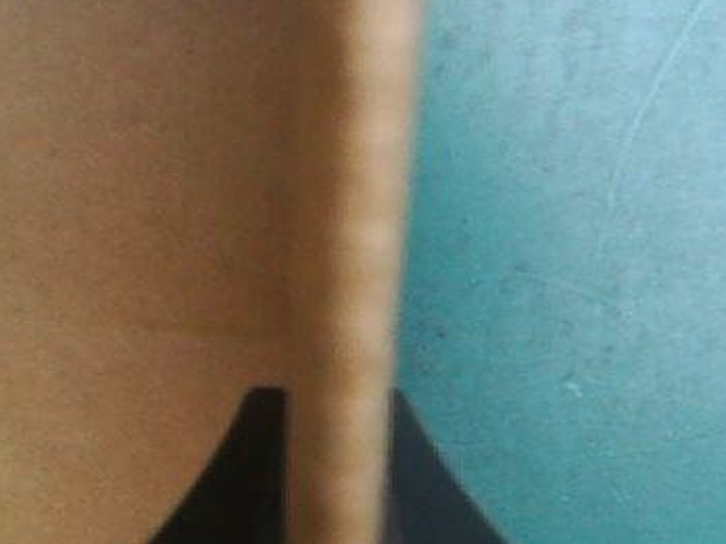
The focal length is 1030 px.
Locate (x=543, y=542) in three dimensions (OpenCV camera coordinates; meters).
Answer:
(0.038, 0.057, 0.227)

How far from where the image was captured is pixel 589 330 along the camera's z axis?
217 mm

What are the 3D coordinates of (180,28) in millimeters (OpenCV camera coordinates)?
(-30, -41, 168)

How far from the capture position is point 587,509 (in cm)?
22.5

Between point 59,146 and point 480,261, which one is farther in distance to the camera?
point 480,261

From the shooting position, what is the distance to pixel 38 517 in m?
0.194

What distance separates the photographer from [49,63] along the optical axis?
17.0 cm

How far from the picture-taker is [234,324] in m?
0.182

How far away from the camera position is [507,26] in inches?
8.07

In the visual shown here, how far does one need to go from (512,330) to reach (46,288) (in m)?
0.095

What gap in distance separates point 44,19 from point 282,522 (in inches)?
4.31

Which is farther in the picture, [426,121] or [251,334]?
[426,121]

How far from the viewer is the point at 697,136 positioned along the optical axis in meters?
0.208

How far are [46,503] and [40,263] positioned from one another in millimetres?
46

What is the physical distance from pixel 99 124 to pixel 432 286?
0.079 m

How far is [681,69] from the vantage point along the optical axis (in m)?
0.206

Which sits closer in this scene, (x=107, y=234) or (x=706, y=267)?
(x=107, y=234)

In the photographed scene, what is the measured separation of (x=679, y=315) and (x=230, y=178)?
0.100m

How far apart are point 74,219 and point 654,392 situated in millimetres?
123

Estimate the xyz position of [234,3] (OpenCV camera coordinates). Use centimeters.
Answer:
(-2.1, -4.4, 16.6)

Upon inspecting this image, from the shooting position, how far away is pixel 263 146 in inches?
6.81
